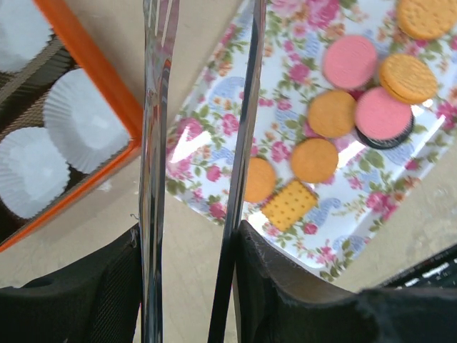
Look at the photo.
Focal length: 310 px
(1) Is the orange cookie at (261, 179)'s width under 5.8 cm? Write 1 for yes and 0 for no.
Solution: 1
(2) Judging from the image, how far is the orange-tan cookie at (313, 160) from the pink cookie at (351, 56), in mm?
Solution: 93 mm
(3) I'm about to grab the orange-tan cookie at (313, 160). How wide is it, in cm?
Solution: 4 cm
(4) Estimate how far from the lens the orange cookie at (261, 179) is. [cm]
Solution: 29 cm
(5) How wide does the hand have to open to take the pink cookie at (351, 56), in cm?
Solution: 4 cm
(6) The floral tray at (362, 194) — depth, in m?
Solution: 0.29 m
